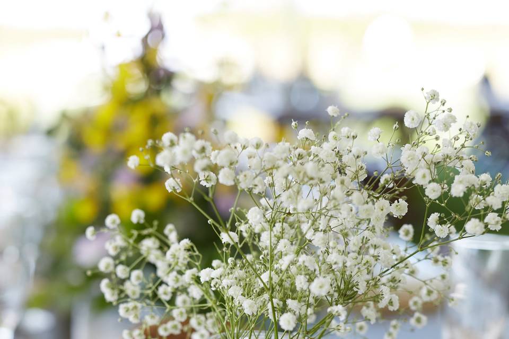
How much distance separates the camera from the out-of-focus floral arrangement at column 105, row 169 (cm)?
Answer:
126.0
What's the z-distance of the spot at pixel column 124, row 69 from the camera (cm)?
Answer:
122.8
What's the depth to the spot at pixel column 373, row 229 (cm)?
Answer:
77.6
